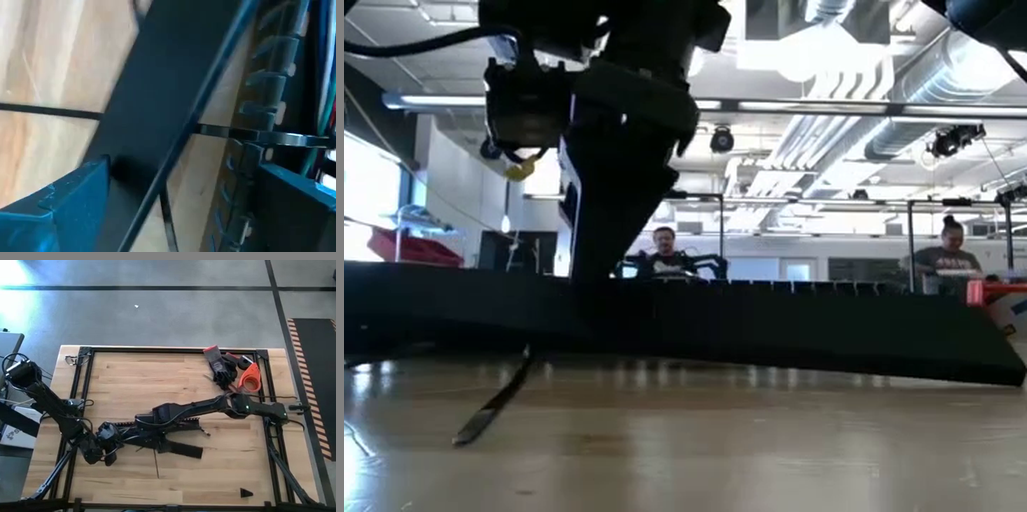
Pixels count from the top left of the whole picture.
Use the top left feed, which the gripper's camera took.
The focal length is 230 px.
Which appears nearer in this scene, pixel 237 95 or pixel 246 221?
pixel 246 221

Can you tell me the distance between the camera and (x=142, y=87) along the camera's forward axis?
114 millimetres

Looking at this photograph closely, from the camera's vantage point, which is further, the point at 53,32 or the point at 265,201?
the point at 53,32

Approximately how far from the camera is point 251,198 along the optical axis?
0.09m

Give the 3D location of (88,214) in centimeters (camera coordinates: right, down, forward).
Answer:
(-2.7, 3.0, 7.6)

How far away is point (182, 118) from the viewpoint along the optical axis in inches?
3.77

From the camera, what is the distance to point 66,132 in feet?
0.46

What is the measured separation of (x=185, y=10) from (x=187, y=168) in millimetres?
86

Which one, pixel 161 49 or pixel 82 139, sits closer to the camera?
pixel 161 49

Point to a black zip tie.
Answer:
[281, 139]

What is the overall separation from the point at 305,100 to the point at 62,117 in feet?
0.47

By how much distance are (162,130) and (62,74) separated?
80 millimetres

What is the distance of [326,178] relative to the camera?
128mm

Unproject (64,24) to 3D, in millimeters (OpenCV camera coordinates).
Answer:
(-63, -62, 134)

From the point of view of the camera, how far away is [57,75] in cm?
13.7

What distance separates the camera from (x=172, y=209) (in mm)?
143

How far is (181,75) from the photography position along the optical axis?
10.0cm

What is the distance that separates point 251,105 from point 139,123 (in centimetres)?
5.3
